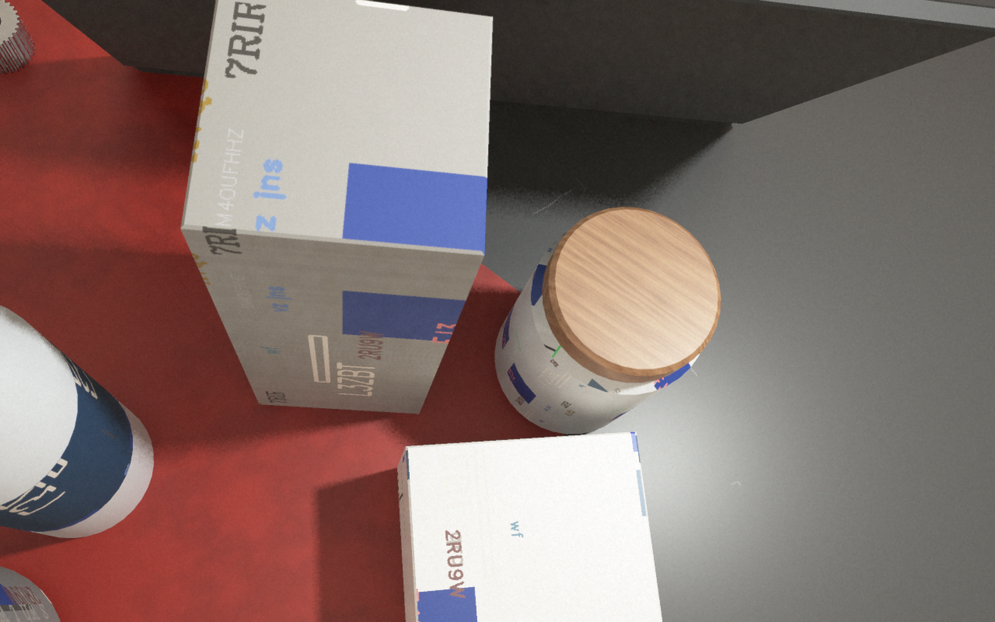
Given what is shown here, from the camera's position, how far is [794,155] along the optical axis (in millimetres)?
484

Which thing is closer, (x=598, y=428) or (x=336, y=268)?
(x=336, y=268)

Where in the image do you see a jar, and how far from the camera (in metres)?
(607,320), 0.312 metres

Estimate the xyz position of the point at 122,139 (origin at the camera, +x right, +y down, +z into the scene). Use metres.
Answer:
(-0.181, -0.083, 0.421)

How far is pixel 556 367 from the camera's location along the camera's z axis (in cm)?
33.0

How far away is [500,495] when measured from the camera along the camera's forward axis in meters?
0.337

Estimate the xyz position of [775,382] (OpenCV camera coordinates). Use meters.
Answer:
(0.140, 0.036, 0.439)

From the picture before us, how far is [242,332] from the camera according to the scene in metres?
0.284

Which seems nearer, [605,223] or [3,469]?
[3,469]

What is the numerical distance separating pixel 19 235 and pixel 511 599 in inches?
10.84

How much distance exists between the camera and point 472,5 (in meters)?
0.287

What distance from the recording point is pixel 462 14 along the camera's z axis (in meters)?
0.234

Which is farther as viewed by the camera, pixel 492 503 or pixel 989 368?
pixel 989 368

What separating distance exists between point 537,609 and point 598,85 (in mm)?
230

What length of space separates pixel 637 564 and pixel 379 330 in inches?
5.65

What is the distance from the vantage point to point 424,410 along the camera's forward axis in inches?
15.92

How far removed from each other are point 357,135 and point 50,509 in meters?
0.175

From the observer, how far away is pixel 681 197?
18.24 inches
